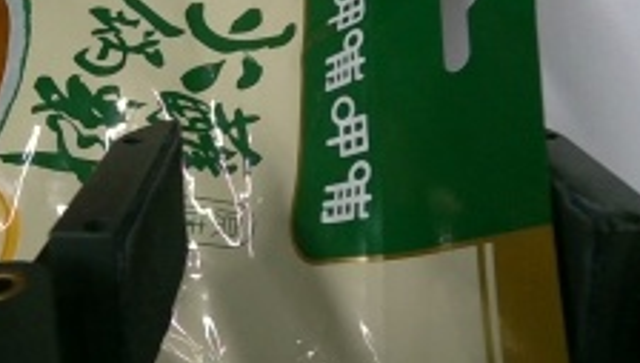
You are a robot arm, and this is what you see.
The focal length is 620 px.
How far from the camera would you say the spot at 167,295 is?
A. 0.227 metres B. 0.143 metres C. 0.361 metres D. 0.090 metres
D

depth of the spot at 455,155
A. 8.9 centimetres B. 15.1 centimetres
A

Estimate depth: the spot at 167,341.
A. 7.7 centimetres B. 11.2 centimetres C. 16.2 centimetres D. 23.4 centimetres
B

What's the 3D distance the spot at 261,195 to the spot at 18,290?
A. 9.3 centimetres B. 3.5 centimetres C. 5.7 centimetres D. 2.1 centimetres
C

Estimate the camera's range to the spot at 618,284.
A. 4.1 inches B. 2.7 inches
B

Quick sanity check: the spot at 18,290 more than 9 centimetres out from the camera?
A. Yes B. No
B

